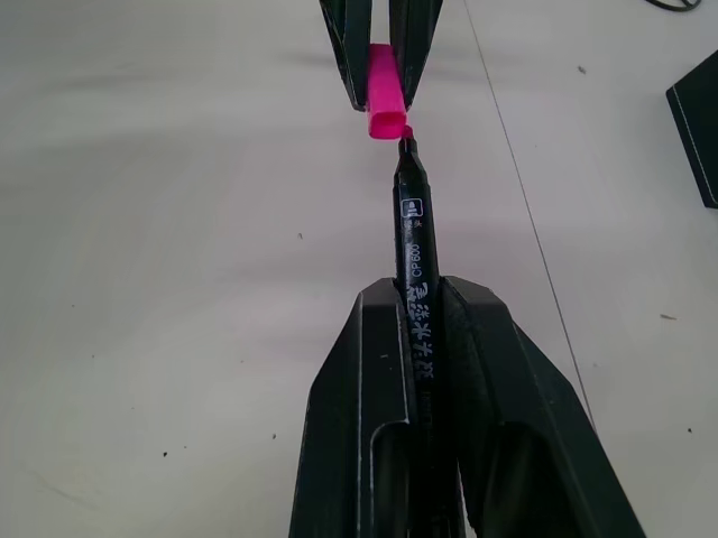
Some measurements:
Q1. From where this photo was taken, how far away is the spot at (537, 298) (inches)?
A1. That's 10 in.

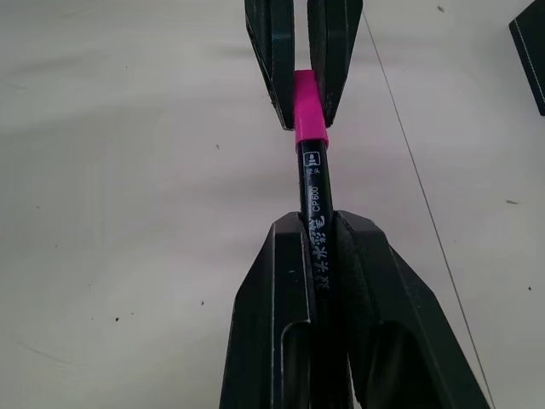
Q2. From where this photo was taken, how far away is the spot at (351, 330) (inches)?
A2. That's 3 in.

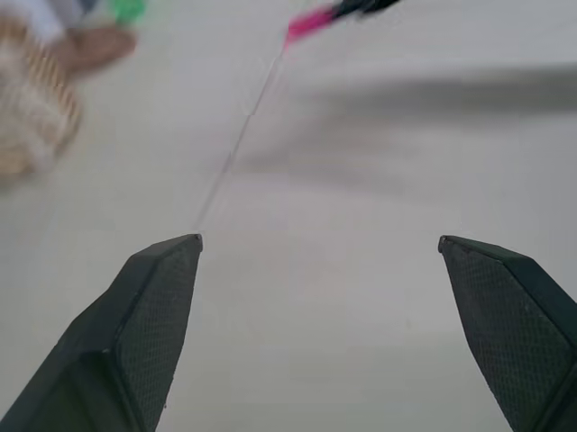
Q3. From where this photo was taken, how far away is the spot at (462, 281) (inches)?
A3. That's 4 in.

